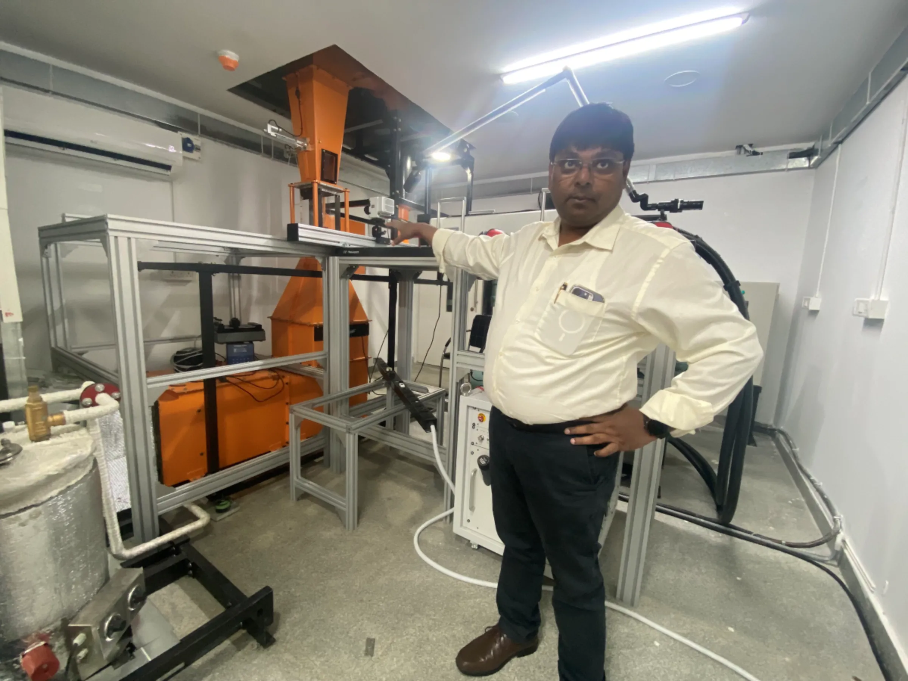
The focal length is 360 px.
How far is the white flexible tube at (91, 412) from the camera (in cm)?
102.4
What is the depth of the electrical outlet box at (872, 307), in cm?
178.5
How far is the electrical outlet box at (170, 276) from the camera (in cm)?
280.3
